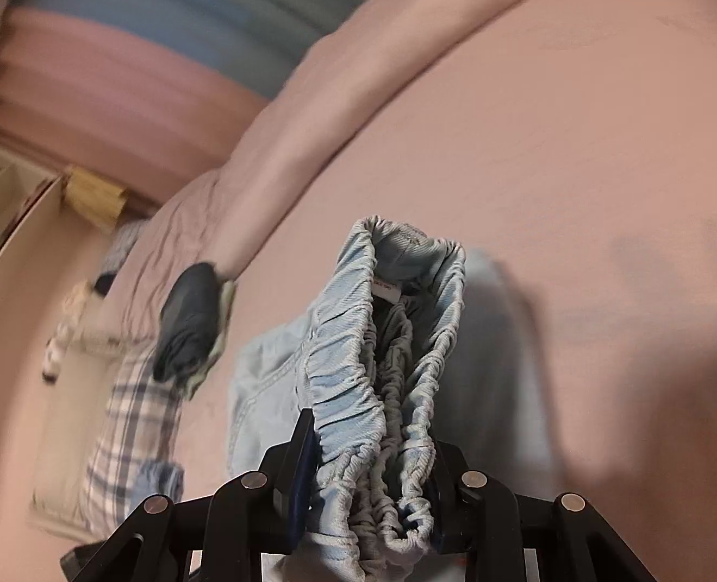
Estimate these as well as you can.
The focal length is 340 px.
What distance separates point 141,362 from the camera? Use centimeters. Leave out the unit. 72.2
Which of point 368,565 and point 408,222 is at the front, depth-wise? point 368,565
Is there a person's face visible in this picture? No, there is no face in view.
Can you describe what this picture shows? A black two-fingered gripper holds the gathered elastic waistband of a light blue denim garment above a pinkish sheet, with other folded clothes, including a plaid one, off to the left.
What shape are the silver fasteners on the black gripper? They are round.
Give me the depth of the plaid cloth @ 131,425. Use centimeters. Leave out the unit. 60.7
